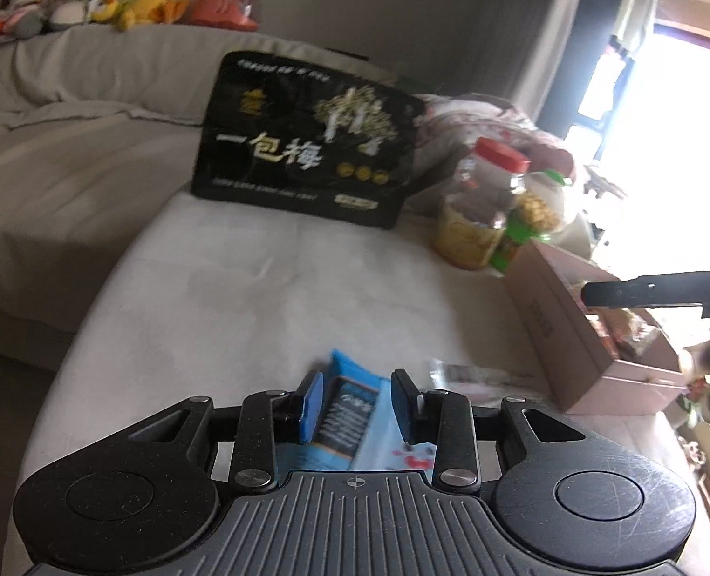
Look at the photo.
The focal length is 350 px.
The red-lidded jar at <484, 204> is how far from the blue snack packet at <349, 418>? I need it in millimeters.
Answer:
My estimate is 303 millimeters.
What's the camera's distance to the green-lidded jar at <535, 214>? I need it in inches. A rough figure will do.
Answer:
Roughly 15 inches from the viewpoint.
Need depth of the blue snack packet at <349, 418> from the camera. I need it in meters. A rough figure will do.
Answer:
I'd estimate 0.18 meters.
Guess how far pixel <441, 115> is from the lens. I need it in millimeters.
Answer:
I'd say 492 millimeters.
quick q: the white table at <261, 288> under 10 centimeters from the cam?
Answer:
no
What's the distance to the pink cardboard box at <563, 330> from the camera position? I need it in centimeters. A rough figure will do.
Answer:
28 centimeters from the camera.
